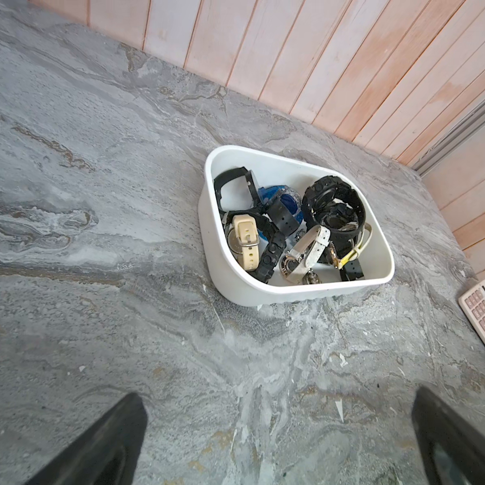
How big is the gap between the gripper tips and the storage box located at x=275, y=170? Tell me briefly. Around 273 mm to the storage box located at x=275, y=170.
